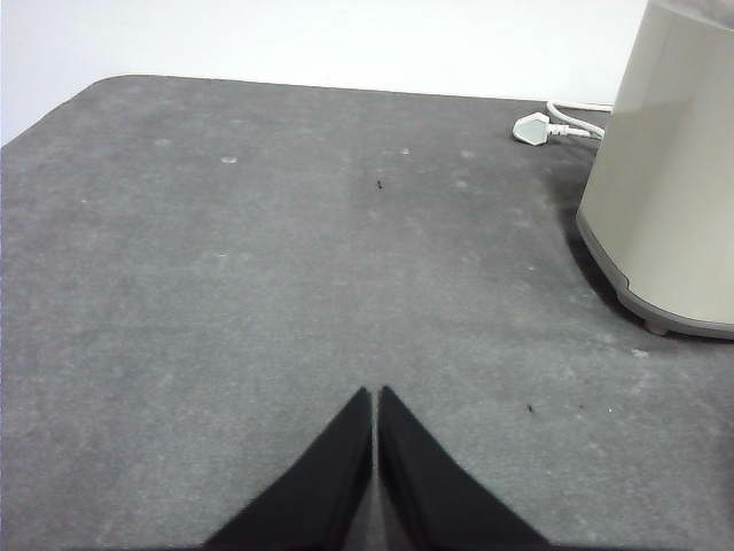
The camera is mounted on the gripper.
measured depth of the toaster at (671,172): 29 cm.
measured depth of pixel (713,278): 29 cm.
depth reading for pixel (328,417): 26 cm.
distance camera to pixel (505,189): 48 cm.
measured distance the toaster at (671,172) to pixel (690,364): 11 cm.
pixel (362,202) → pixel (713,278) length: 26 cm.
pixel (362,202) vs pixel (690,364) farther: Pixel (362,202).
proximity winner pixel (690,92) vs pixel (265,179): Pixel (690,92).
